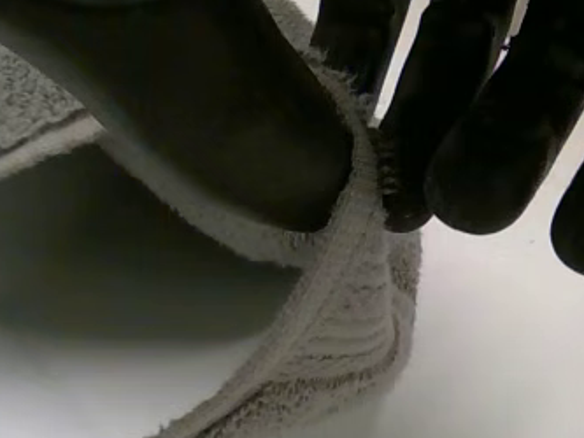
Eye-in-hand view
Relative to the camera, the spot at [546, 307] sits at a depth of 374 millimeters.
Measured point to point, the spot at [460, 289] and the spot at [546, 307] are 55 millimeters apart.
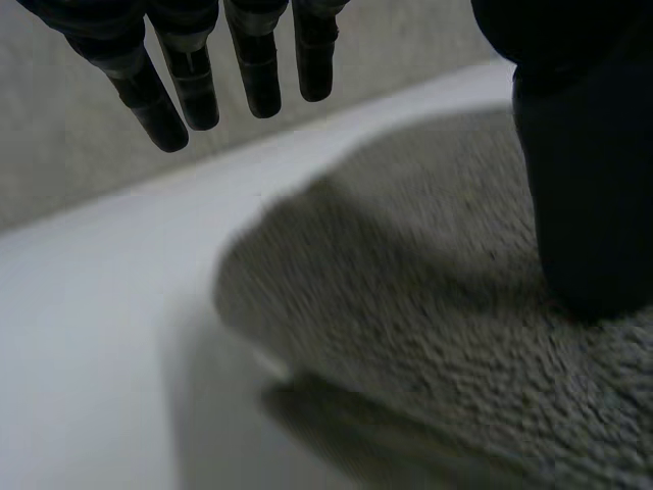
Relative to the camera, the spot at [39, 98] sits at a depth of 546 millimeters.
Measured point to point, the spot at [63, 113] and the spot at [185, 191] are 212 millimeters apart.
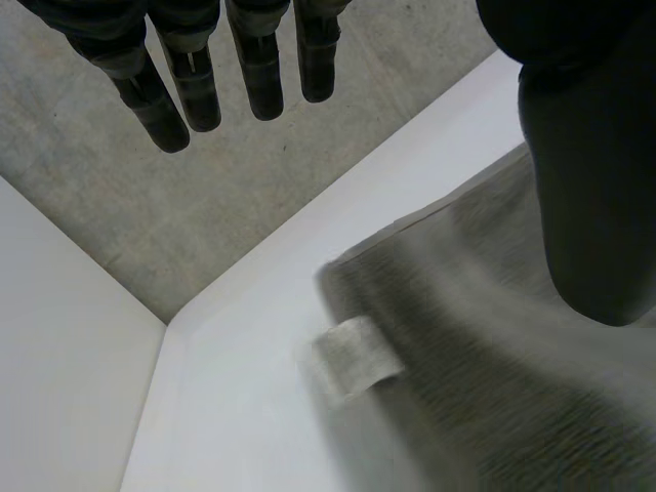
Relative to the camera, the spot at [205, 145] sits at a depth of 649 millimeters.
Measured point to point, the spot at [181, 398] and the spot at [289, 69] are 511 millimeters apart.
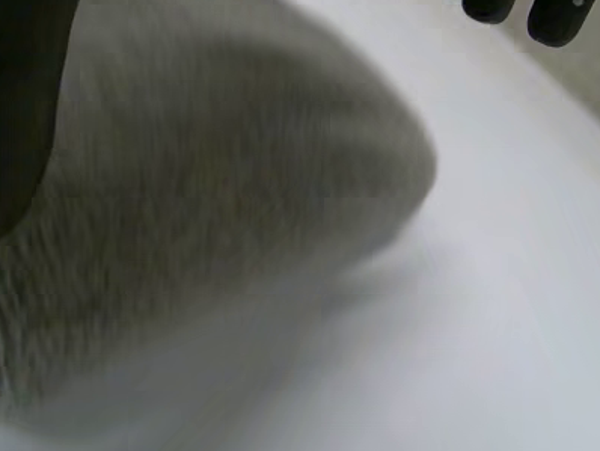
Relative to the camera, the spot at [596, 273] sits at a depth of 390 millimeters.
Measured point to point, the spot at [427, 323] and the spot at [596, 273] are 183 millimeters apart.
